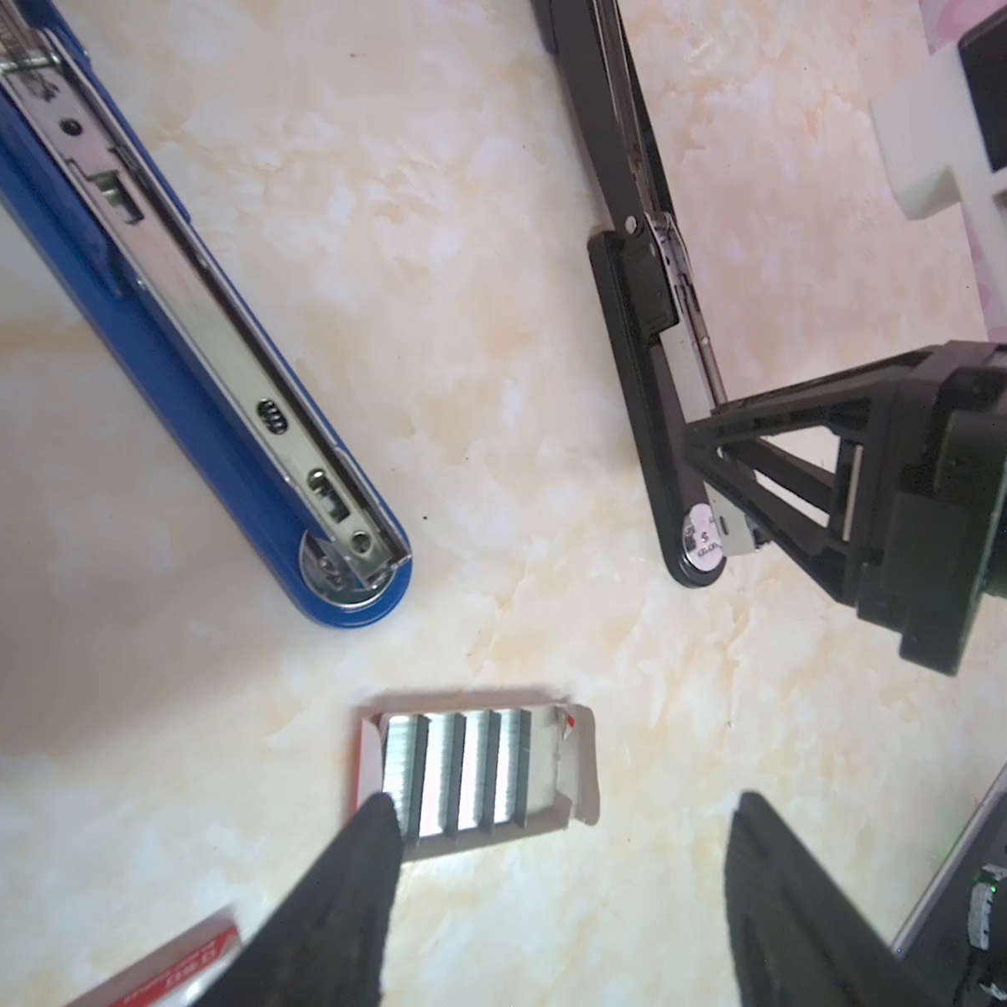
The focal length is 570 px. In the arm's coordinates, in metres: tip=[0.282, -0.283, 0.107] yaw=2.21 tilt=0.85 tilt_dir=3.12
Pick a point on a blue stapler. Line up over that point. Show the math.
Blue stapler: pixel (42, 131)
Where the gripper would land: (370, 728)
Error right in the picture ≈ -0.087 m
Error up in the picture ≈ 0.129 m
Picture right, in the arm's axes = (cos(yaw), sin(yaw)) = (cos(2.21), sin(2.21)) = (-0.597, 0.803)
Picture up, in the arm's axes = (-sin(yaw), cos(yaw)) = (-0.803, -0.597)
Move = error right × picture right + error up × picture up = -0.087 × (-0.597, 0.803) + 0.129 × (-0.803, -0.597) = (-0.052, -0.147) m
Target = tip + move = (0.282, -0.283) + (-0.052, -0.147) = (0.230, -0.430) m
Length of the move = √((-0.052)² + (-0.147)²) = 0.156 m
Lined up before the move (within 0.02 m)? 0.156 ≥ 0.02, so no
